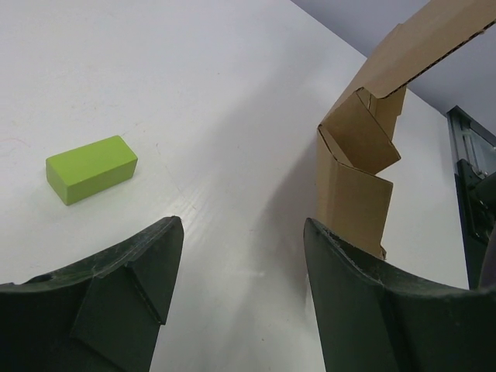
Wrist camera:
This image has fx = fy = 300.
Laying a cloth over one half of the frame, left or right, which half leaves the small yellow-green rectangular block at (81, 172) covered? Left.
Is the gripper's horizontal pixel coordinate smaller or larger than the small yellow-green rectangular block at (81, 172)'s, when x is measured from the left edge of the camera image? Larger.
